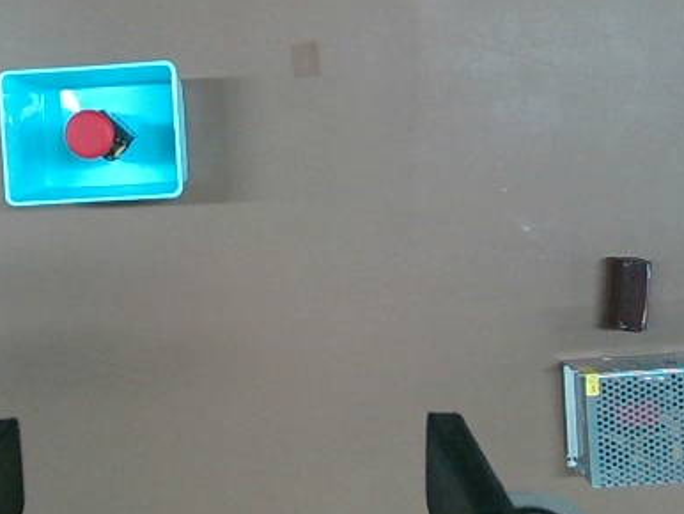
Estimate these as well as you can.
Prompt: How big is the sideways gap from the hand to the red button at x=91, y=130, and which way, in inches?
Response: left: 5

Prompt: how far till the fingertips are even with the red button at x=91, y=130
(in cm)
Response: 38

